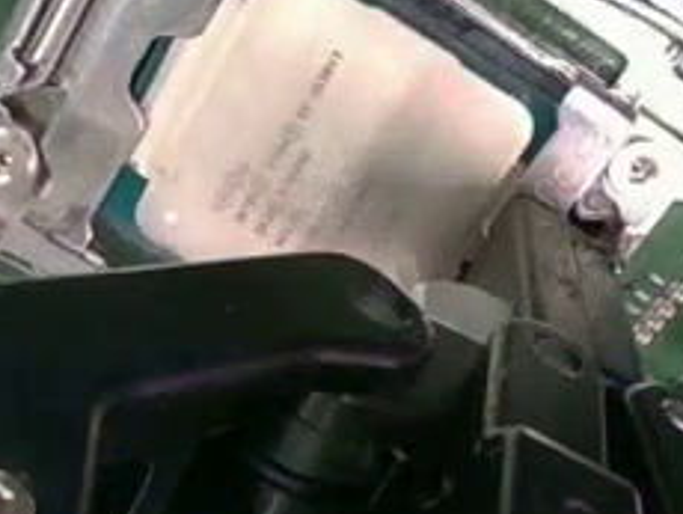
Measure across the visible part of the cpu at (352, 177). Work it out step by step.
Actual span ≈ 4.4 cm
Endpoints: (168, 68), (467, 245)
Span in pixels = √((467 - 168)² + (245 - 68)²) = 347 px
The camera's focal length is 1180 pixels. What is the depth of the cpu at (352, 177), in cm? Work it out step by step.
Distance = focal length × actual span / span in pixels = 1180 × 4.4 / 347 = 15.0 cm
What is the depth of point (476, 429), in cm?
10.8
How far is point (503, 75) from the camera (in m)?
0.149
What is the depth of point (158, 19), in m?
0.144
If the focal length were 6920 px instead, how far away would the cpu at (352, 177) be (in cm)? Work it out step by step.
Distance = focal length × actual span / span in pixels = 6920 × 4.4 / 347 = 87.7 cm
